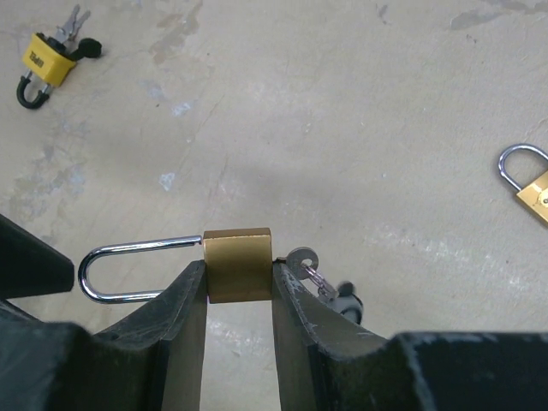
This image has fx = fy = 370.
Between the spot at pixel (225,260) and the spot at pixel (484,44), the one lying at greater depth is the spot at pixel (484,44).
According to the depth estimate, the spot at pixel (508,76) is 28.0 centimeters from the camera.
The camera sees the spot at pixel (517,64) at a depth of 27.9 centimeters.
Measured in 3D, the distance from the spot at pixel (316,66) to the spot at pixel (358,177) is 10.3 centimeters.
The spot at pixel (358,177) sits 29.7 centimeters from the camera.
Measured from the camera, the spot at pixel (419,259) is 27.8 centimeters away.
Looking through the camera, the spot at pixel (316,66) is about 31.9 centimeters away.
